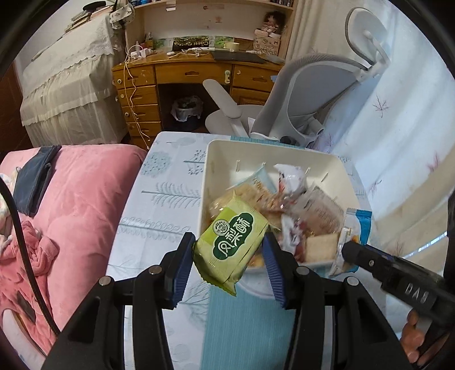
(1) Can you tell me whether the pink bedspread at <79, 199> or the pale square biscuit at <321, 248> is closer to the camera?
1. the pink bedspread
2. the pale square biscuit
Solution: 2. the pale square biscuit
(2) Who's farther from the camera here, the grey office chair at <307, 94> or the wooden desk at <175, 73>?
1. the grey office chair
2. the wooden desk
Solution: 2. the wooden desk
(3) Estimate how far from the lens the teal strip at <244, 326> is.
1. 24 centimetres
2. 39 centimetres
Solution: 1. 24 centimetres
(4) What's the grasp width for the green snack packet at <232, 242>?
1. 2 centimetres
2. 4 centimetres
Solution: 2. 4 centimetres
(5) What is the distance between the camera and the cream bin at <219, 150>?
1. 17 centimetres
2. 76 centimetres
3. 8 centimetres
4. 36 centimetres
Solution: 4. 36 centimetres
